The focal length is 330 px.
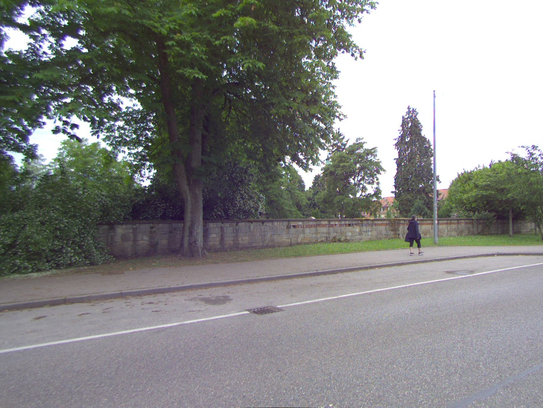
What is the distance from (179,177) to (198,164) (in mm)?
989

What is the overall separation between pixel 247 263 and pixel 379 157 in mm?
51285

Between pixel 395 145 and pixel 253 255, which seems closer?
pixel 253 255

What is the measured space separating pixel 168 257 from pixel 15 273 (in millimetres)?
4202

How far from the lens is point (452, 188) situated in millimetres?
32103

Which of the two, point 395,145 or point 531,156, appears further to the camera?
point 395,145

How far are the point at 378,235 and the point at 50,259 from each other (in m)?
16.7

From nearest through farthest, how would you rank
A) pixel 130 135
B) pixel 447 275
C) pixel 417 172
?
pixel 447 275 → pixel 130 135 → pixel 417 172

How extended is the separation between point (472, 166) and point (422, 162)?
2128 centimetres

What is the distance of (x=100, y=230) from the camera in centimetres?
1266

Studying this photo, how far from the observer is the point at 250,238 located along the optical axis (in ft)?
51.3

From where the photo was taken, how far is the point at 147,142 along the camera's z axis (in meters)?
16.5

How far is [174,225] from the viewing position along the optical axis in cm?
1397

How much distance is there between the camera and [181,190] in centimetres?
1248

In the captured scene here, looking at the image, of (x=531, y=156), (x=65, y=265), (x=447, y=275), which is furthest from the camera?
(x=531, y=156)

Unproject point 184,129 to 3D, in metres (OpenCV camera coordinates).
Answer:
(-3.74, -3.07, 14.50)

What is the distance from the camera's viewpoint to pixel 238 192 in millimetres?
15442

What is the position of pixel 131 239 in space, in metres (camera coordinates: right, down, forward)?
(-5.42, 1.32, 13.17)

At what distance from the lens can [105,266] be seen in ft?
33.4

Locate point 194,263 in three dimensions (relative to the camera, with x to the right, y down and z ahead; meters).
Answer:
(-2.42, 1.81, 10.64)

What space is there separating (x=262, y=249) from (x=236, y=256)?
6.18 ft

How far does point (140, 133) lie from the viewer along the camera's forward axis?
1639 cm

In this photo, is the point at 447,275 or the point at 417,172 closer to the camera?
the point at 447,275
